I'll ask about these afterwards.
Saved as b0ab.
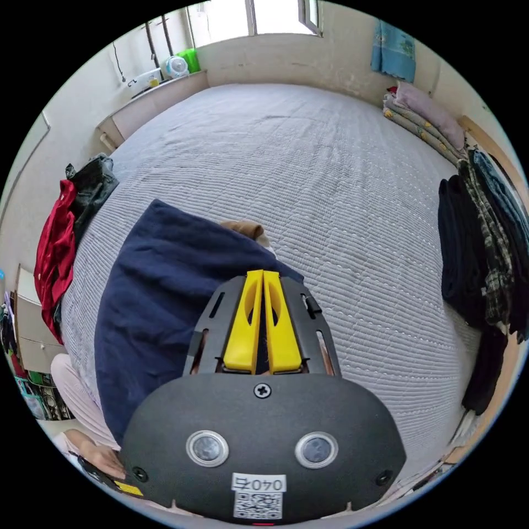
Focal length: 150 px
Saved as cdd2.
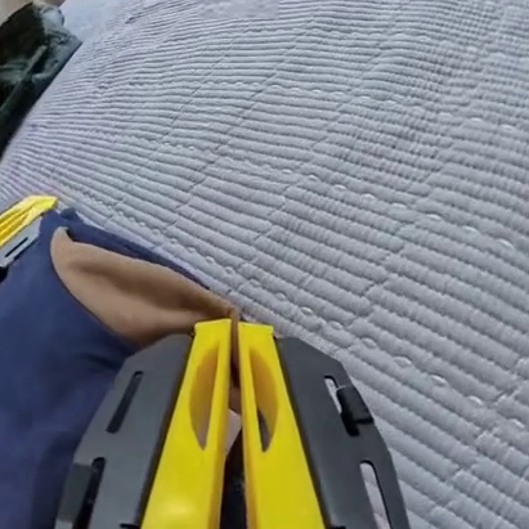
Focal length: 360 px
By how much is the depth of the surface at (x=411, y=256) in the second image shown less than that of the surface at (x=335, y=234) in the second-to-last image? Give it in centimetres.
7.6
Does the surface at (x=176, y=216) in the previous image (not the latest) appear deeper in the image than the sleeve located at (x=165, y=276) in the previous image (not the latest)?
Yes
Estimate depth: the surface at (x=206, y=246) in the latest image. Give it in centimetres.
21.0
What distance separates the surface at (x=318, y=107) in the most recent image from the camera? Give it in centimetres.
21.9
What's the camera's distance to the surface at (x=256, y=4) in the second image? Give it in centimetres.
31.3
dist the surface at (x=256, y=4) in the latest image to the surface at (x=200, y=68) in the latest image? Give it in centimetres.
9.7
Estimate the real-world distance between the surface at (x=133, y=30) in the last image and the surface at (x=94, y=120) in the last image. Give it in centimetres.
18.9
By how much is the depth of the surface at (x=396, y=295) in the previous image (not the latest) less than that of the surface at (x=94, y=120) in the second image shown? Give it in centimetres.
17.3
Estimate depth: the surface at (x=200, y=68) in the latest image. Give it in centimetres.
30.1
